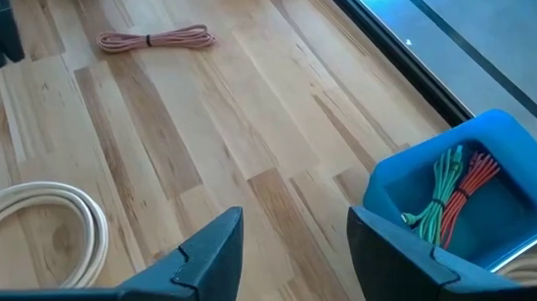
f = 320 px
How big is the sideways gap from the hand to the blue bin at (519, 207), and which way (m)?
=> 0.279 m right
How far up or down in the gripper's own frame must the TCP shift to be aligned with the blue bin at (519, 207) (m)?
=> 0.119 m down
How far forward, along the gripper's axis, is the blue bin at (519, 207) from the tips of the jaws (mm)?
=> about 229 mm
